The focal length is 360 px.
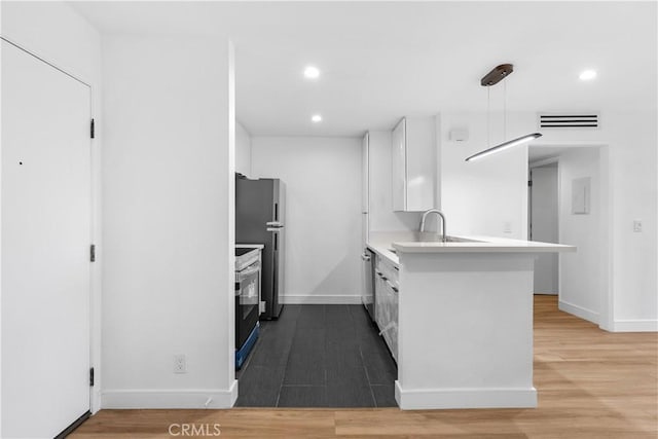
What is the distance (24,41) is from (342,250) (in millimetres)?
4046

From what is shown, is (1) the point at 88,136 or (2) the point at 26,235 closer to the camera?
(2) the point at 26,235

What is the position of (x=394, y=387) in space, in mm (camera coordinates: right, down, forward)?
(466, 1196, 2584)

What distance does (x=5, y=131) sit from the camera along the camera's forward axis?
163cm

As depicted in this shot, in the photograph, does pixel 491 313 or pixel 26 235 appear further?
pixel 491 313

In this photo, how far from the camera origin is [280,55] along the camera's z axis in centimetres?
259

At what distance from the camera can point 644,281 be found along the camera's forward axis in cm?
402

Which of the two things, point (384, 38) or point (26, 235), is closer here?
point (26, 235)

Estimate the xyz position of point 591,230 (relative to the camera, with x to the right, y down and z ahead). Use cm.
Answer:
(320, 14, 441)

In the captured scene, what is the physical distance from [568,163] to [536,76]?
241 centimetres

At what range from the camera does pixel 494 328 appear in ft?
7.59

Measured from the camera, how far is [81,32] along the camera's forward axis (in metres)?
2.10

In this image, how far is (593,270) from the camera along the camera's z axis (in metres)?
4.35

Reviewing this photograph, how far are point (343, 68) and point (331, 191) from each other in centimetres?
248

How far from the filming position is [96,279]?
7.29 ft

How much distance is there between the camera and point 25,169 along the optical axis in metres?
1.72

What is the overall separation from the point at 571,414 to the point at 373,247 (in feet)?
7.19

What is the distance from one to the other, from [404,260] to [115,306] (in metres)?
1.85

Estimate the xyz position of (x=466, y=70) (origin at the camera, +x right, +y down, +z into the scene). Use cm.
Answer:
(109, -118, 287)

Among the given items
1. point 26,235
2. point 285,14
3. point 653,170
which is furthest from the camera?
point 653,170

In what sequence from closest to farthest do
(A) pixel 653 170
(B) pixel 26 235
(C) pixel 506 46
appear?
(B) pixel 26 235
(C) pixel 506 46
(A) pixel 653 170

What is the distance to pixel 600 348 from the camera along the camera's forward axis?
3.46m

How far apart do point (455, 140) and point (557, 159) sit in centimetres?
227
